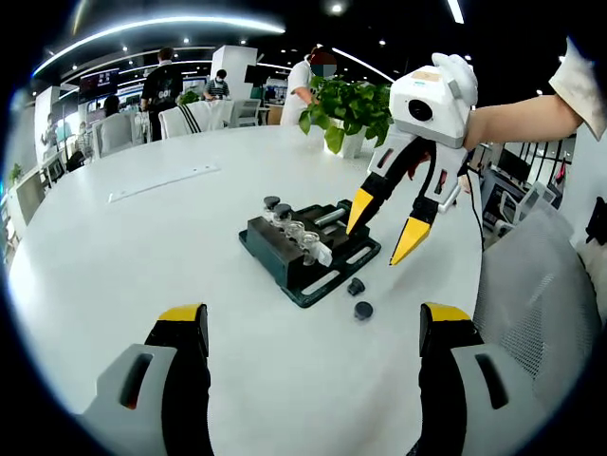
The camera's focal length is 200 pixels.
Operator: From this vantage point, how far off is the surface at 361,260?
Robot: About 25.0 centimetres from the camera.
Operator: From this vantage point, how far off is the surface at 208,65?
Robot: About 377.3 centimetres from the camera.
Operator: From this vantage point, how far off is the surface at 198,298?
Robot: About 17.5 centimetres from the camera.
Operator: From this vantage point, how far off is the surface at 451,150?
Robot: About 15.1 centimetres from the camera.
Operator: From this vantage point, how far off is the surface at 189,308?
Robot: About 8.8 centimetres from the camera.
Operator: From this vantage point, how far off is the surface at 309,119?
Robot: About 60.6 centimetres from the camera.
